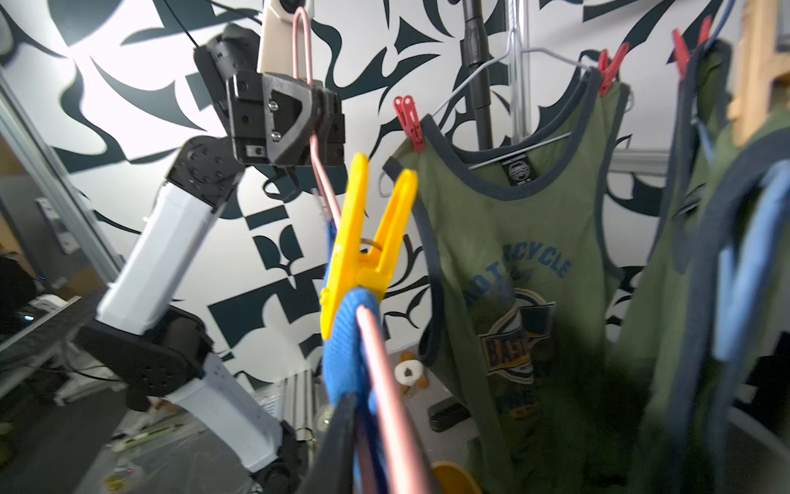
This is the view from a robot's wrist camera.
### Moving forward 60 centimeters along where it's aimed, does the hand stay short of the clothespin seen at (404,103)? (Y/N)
N

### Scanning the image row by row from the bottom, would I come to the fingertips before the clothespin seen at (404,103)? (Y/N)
Y.

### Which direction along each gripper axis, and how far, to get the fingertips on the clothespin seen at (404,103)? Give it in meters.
The gripper should go 0.021 meters right, 0.086 meters up and 0.243 meters forward.

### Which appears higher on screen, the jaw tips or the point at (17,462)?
The jaw tips are higher in the 2D image.

